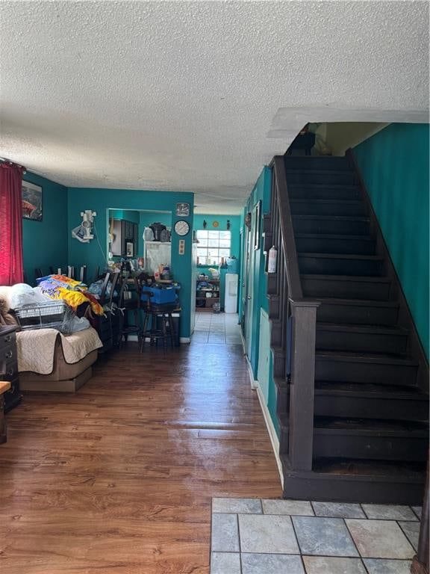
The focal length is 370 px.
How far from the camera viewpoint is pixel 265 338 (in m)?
3.46

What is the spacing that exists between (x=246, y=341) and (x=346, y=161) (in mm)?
2643

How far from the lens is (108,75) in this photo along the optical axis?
1910mm

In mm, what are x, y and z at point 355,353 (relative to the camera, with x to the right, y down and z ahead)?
(1012, 481, 2639)

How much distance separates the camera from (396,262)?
2980mm

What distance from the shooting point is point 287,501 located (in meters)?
2.13

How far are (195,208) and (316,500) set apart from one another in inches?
262

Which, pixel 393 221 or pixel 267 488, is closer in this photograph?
pixel 267 488

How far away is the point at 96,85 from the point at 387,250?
8.31 feet

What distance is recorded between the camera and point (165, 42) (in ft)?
5.21

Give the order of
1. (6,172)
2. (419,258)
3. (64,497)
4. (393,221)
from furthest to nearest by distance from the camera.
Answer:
(6,172)
(393,221)
(419,258)
(64,497)

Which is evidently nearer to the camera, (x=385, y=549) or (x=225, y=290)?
(x=385, y=549)

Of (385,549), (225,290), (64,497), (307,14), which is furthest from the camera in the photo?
(225,290)

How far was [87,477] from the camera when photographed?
91.0 inches

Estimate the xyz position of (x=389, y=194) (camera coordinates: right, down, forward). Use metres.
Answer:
(1.48, -0.78, 3.12)

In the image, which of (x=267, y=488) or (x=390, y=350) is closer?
(x=267, y=488)

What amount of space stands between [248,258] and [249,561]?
409cm

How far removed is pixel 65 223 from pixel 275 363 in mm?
4333

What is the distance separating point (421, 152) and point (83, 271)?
15.1ft

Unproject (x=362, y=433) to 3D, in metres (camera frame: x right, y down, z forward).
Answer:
(0.90, 0.89, 2.24)

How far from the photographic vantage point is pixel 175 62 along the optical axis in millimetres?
1755

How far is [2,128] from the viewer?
2861 millimetres

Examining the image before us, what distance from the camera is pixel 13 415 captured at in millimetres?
3135
